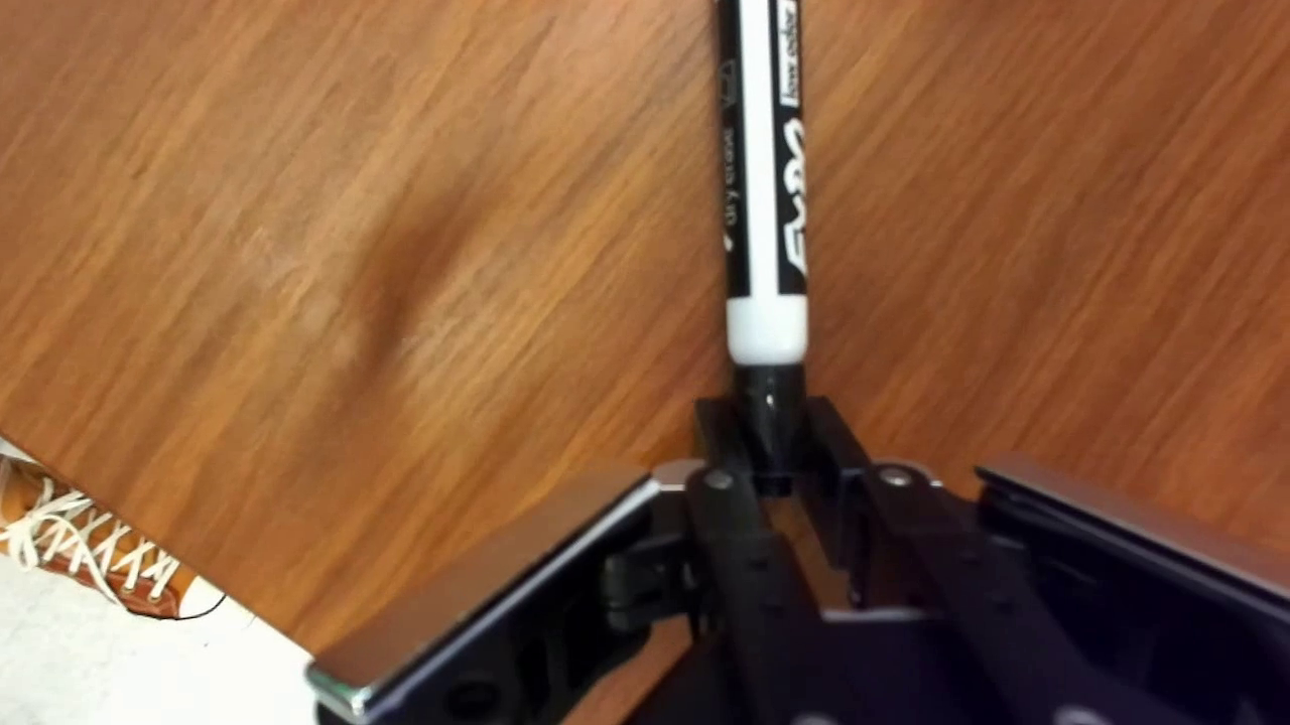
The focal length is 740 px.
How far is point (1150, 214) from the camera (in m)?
0.168
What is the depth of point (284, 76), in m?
0.167
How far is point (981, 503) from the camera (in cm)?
12.1
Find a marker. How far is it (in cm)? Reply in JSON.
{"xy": [777, 376], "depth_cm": 15.6}
